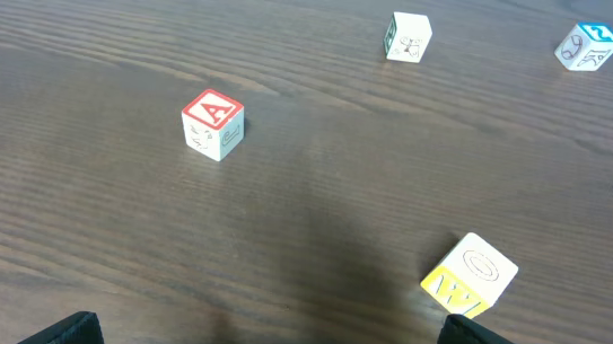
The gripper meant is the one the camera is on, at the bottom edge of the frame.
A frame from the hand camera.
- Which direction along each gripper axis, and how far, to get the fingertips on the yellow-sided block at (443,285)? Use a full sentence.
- Measured from the fingertips in the tool frame, the yellow-sided block at (443,285) lies 9.4 cm right, 5.3 cm down and 8.5 cm forward.
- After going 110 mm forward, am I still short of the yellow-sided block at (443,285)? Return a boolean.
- False
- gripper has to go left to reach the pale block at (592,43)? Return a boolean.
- False
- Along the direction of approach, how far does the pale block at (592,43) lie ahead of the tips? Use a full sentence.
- Projected onto the approach axis, the distance from the fingertips to the pale block at (592,43) comes to 27.9 cm.
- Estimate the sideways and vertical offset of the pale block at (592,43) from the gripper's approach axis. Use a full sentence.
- In the gripper's own frame, pointing the fingers straight at the pale block at (592,43) calls for a shift of 28.5 cm right and 5.8 cm up.
